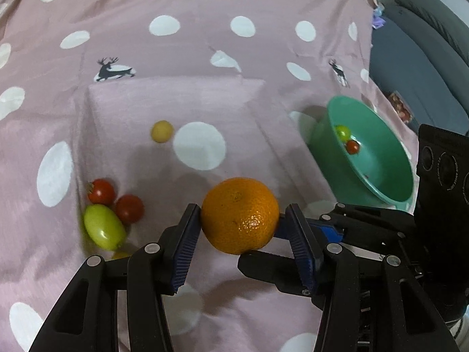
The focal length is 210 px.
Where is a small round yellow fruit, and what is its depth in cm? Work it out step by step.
Position in the image: (161, 131)
Edge pixels: (156, 142), (167, 121)
Size in pixels = √((167 − 156)² + (142 − 121)²) = 24 px
Physical size ≈ 2.8 cm
Depth = focal length × physical size / size in pixels = 210 × 2.8 / 24 = 24.5 cm
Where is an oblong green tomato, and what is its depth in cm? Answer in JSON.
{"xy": [104, 226], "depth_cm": 14.0}
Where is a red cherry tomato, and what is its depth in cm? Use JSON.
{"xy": [352, 147], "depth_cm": 35.0}
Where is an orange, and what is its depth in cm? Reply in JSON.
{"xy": [239, 214], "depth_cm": 10.2}
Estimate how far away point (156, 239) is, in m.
0.181
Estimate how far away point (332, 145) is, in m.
0.249
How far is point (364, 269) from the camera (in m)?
0.065
